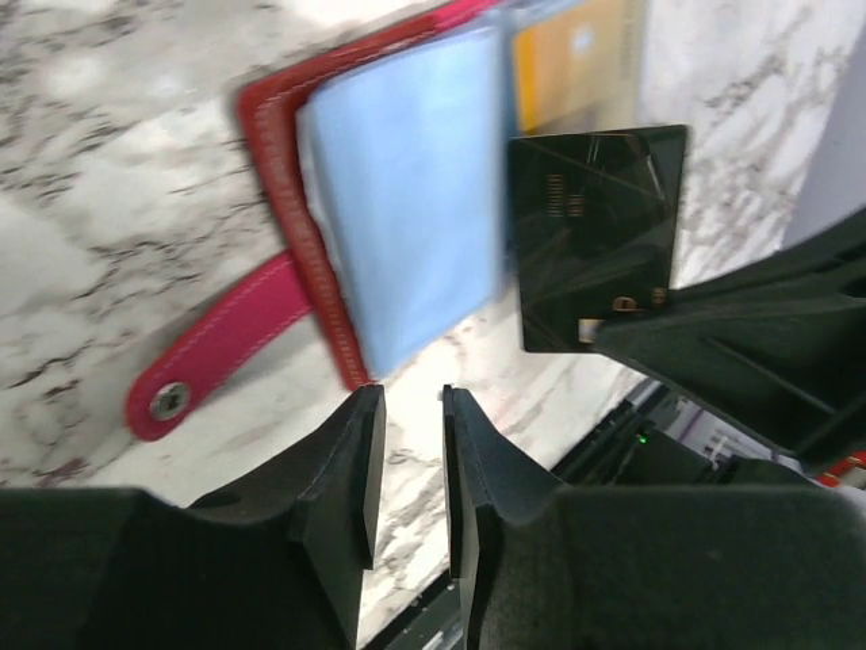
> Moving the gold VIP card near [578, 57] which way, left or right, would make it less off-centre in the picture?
Left
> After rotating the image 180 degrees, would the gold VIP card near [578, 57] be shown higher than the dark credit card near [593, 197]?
No
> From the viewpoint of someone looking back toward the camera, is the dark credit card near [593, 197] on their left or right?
Left
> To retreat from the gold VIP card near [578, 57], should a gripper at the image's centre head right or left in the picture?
Left
